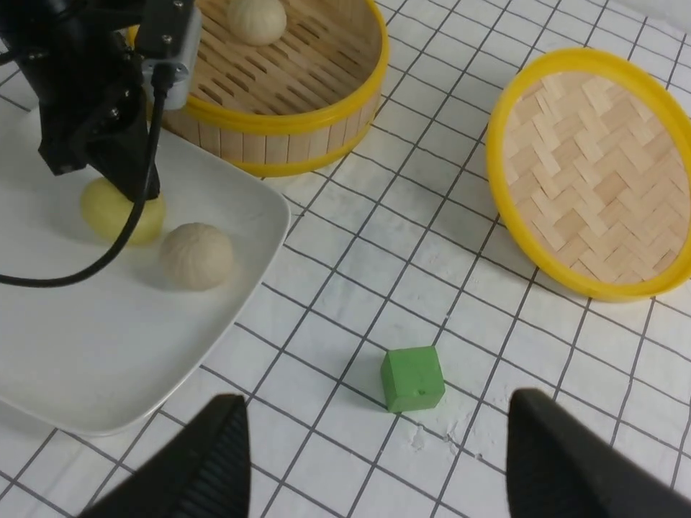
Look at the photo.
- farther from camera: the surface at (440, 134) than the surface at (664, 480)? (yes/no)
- Yes
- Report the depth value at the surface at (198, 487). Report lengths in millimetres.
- ~86 mm
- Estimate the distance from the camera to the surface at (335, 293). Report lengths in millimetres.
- ~510 mm
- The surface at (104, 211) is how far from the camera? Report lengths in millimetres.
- ~487 mm
